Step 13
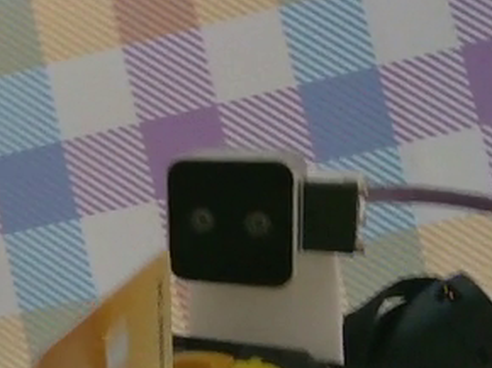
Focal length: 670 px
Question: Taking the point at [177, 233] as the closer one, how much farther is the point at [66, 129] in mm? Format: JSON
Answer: {"estimate_mm": 511}

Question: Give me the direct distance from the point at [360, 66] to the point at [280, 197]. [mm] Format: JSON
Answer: {"estimate_mm": 577}

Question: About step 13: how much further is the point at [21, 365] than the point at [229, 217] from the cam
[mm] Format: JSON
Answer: {"estimate_mm": 497}

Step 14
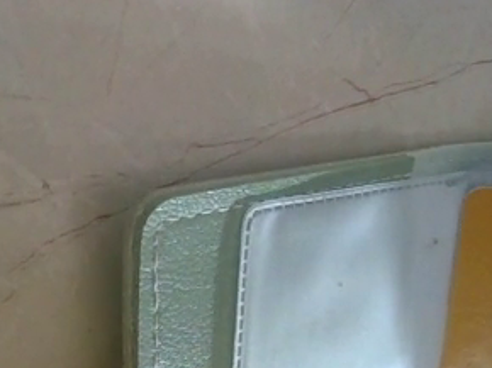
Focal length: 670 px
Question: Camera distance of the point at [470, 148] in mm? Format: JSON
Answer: {"estimate_mm": 137}

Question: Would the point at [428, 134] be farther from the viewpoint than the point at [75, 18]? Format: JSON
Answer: {"estimate": true}

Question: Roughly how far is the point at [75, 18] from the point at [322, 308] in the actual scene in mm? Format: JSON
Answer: {"estimate_mm": 67}

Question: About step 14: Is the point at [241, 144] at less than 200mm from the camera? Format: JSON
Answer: {"estimate": true}

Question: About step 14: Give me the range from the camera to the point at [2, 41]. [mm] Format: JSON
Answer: {"estimate_mm": 76}

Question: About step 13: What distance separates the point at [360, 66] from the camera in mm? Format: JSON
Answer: {"estimate_mm": 757}

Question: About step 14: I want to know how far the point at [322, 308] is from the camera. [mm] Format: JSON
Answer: {"estimate_mm": 120}

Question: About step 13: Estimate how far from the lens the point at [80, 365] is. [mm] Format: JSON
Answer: {"estimate_mm": 94}

